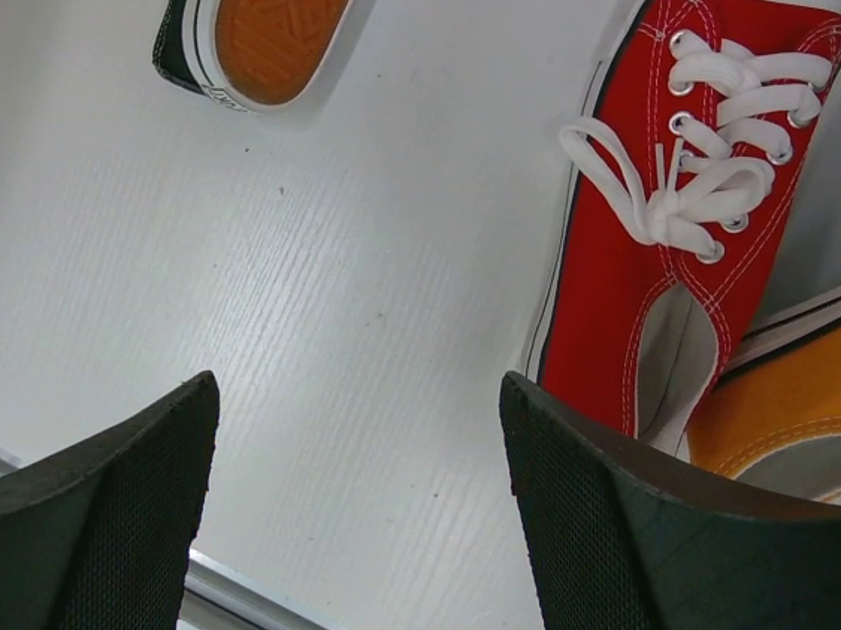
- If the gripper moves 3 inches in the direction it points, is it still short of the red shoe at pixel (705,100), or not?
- yes
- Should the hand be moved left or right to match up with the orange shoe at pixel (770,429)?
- right
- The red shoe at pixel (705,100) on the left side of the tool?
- no
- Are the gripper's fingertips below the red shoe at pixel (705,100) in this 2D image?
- yes
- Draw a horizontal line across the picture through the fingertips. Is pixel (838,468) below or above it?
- below
